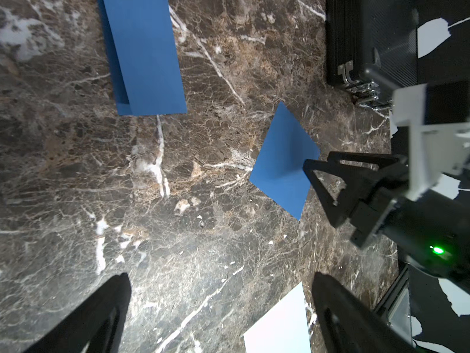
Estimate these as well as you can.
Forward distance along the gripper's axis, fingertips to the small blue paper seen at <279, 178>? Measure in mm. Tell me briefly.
Estimated 176 millimeters.
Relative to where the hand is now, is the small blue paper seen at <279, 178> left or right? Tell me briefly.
Pretty sure it's right.
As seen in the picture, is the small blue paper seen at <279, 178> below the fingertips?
No.
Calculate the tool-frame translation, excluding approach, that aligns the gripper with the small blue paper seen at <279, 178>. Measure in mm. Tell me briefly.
The gripper should go 78 millimeters right and 43 millimeters down.
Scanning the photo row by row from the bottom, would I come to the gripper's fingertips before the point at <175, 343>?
No.
